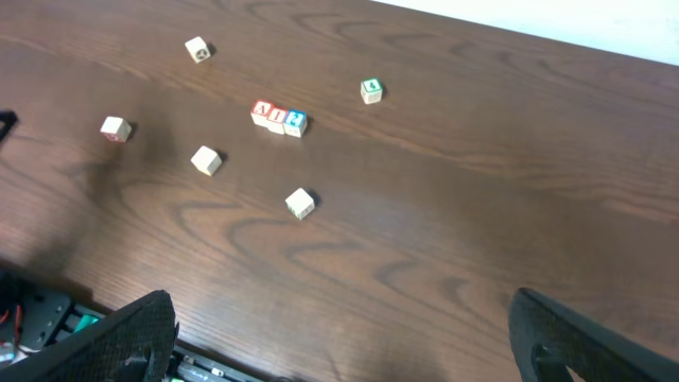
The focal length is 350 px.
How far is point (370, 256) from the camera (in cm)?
50.5
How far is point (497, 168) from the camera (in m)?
0.564
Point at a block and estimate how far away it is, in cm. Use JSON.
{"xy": [206, 159], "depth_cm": 54.7}
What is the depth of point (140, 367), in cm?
8.6
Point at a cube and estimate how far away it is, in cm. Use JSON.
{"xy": [117, 128], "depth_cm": 57.3}
